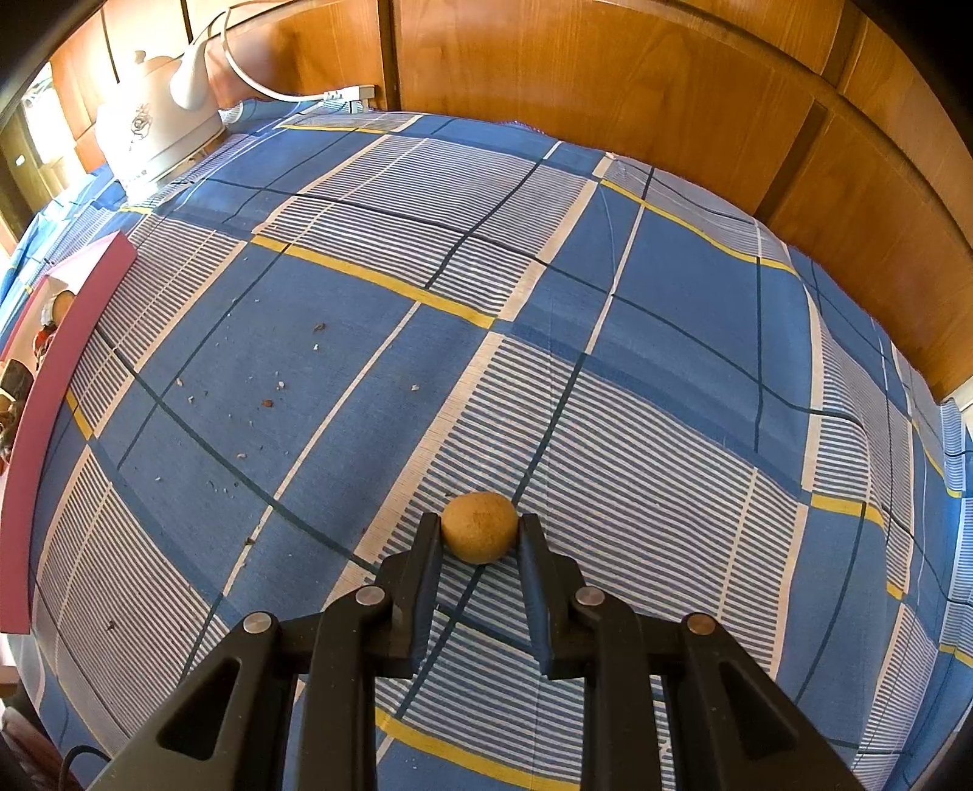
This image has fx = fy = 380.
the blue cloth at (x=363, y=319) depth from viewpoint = 15.8 centimeters
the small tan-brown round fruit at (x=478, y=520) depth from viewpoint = 11.0 centimeters
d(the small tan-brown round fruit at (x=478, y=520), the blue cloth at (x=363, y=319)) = 10.4 centimeters
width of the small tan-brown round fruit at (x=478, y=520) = 2.3 centimeters
